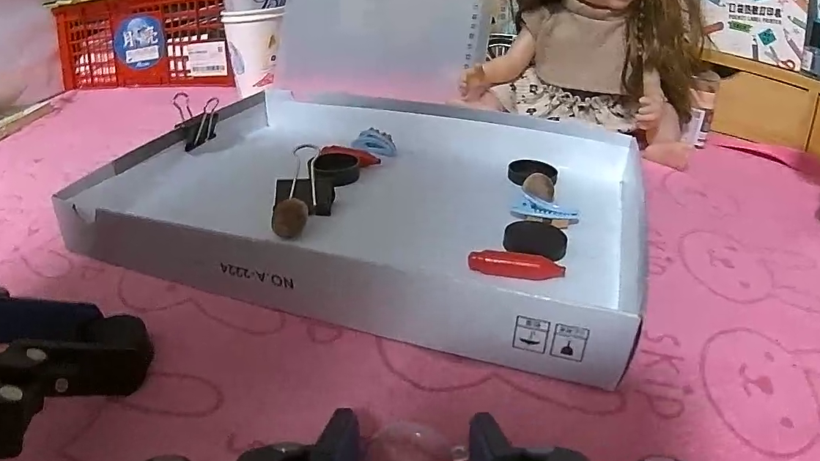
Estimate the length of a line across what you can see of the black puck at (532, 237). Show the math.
True size ≈ 3.3 cm
Endpoints: (505, 232), (566, 245)
Size in pixels = √((566 − 505)² + (245 − 232)²) = 62 px
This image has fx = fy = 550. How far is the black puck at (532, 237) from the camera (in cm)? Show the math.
Distance = focal length × true size / size in pixels = 550 × 3.3 / 62 = 29.3 cm
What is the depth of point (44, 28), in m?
0.62
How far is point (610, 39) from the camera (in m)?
0.41
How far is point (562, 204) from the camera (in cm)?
32.4
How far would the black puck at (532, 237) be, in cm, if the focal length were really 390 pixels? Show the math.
Distance = focal length × true size / size in pixels = 390 × 3.3 / 62 = 20.8 cm
